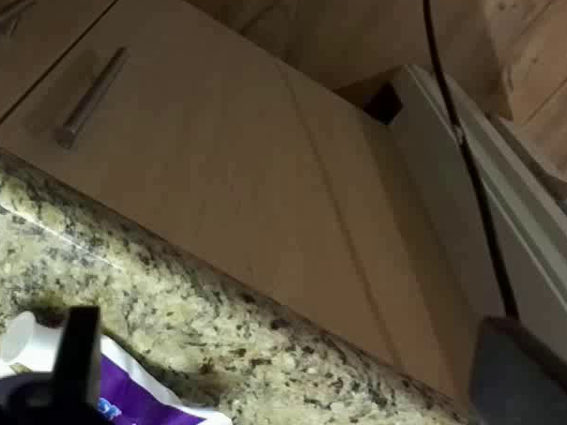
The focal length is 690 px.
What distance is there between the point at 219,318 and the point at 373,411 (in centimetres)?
11.6

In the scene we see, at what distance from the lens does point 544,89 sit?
1195 millimetres

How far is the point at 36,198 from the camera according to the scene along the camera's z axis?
0.34 m

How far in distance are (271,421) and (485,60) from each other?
35.19 inches

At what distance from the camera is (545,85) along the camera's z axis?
119.3cm

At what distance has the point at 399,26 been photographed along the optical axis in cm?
114.0

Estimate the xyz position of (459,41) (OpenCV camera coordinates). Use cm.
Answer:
(26.7, -26.4, 115.6)

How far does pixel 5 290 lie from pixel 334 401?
201 millimetres

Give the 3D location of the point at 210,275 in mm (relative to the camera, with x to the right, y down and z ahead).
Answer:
(-40, 34, 373)

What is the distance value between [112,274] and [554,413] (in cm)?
25.7

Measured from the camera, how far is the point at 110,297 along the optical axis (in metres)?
0.36

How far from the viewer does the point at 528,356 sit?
0.15m

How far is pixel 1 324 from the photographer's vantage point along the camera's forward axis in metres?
0.37

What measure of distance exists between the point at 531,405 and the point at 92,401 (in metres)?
0.09

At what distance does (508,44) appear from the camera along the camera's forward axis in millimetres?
1160

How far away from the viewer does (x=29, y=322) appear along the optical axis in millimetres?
345

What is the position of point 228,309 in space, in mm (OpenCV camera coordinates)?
(-30, 52, 368)

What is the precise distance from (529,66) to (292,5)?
0.38 metres
